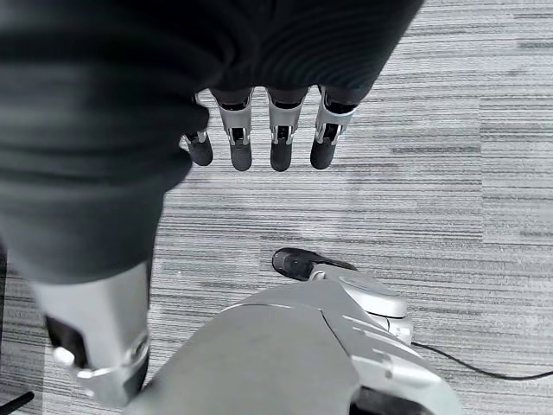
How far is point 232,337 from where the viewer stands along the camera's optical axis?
0.109 meters

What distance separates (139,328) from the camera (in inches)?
3.07

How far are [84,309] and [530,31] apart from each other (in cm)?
87.8

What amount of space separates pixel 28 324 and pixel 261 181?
697 mm

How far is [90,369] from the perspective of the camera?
75 mm

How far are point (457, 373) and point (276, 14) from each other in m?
0.716

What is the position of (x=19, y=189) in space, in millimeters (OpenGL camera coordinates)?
(-43, 6, -49)

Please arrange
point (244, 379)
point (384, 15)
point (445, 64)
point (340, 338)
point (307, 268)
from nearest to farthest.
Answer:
point (384, 15), point (244, 379), point (340, 338), point (307, 268), point (445, 64)

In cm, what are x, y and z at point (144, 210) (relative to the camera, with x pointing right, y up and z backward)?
(-2.7, 0.3, -6.2)

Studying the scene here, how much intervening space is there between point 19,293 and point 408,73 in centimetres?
107.4

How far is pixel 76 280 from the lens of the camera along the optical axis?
60mm

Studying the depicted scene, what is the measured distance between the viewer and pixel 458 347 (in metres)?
0.550

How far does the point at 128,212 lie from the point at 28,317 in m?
0.891

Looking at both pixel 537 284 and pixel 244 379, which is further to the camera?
pixel 537 284

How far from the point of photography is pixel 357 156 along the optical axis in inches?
23.27

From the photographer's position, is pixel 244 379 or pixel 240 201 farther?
pixel 240 201

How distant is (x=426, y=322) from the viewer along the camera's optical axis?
56.0 cm

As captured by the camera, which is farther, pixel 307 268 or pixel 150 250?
pixel 307 268

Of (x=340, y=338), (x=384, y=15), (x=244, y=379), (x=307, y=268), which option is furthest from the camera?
(x=307, y=268)

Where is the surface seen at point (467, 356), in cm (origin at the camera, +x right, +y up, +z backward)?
(41.2, -27.0, -54.7)

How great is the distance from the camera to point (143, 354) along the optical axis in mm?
84

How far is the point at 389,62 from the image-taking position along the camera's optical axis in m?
0.589

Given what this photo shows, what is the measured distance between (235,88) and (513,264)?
68.4cm
